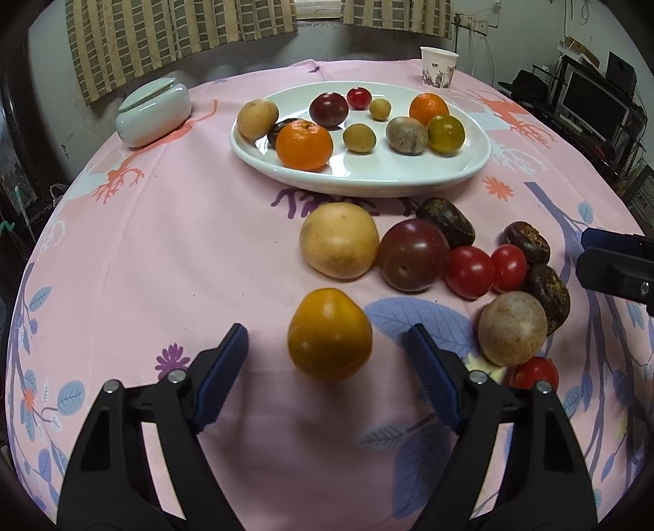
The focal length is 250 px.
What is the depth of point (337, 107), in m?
0.222
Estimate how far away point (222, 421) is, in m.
0.099
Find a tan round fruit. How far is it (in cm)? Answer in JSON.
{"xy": [512, 328], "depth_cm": 9.1}
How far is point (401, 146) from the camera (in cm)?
19.8
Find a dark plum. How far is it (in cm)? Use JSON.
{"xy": [414, 254], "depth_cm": 11.9}
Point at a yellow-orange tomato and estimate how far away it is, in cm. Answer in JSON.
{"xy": [329, 334], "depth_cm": 9.5}
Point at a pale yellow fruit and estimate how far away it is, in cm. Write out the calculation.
Pixel: (338, 240)
Edges: (301, 228), (376, 251)
Span in the image = sqrt((376 - 301)**2 + (251 - 228)**2) = 78 px
True span ~ 4.3 cm
Distance = focal length * true span / span in the image = 250 * 4.3 / 78 = 13.8 cm
